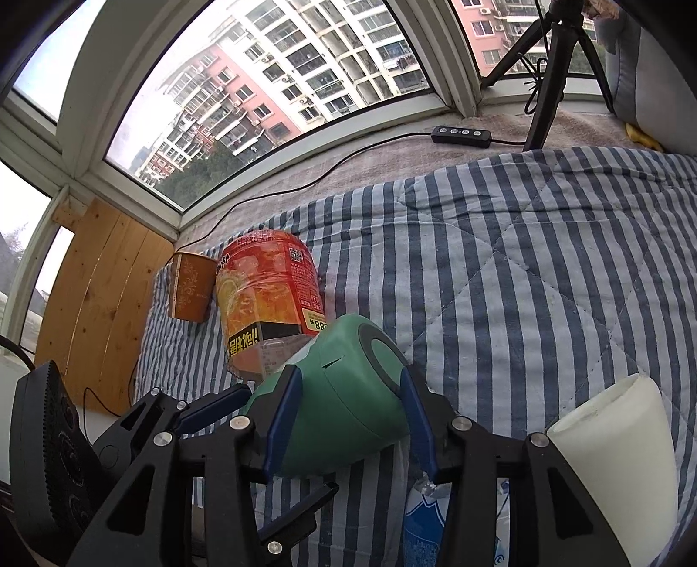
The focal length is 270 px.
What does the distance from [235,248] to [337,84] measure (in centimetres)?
30.1

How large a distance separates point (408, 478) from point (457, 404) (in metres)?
0.059

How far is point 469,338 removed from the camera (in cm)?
16.2

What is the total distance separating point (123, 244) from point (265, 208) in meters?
0.414

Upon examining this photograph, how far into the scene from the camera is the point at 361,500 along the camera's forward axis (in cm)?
15.3

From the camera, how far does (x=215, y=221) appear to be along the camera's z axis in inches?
18.77

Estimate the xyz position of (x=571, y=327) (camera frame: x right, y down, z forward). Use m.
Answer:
(0.141, 0.016, 0.127)

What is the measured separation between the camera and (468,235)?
18.8 cm

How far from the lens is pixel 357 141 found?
0.330 meters

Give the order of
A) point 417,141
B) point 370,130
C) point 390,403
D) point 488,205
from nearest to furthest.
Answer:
point 390,403 < point 488,205 < point 417,141 < point 370,130

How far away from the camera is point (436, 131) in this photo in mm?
254

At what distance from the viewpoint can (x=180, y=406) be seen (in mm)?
133

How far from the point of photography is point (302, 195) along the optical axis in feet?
1.125

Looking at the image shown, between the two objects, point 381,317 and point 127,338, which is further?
point 127,338

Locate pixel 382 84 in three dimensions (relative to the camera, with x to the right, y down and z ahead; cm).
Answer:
(4.7, -30.9, 28.5)

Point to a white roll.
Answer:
(618, 461)

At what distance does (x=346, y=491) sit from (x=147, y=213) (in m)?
0.711

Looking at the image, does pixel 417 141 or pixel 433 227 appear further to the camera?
pixel 417 141
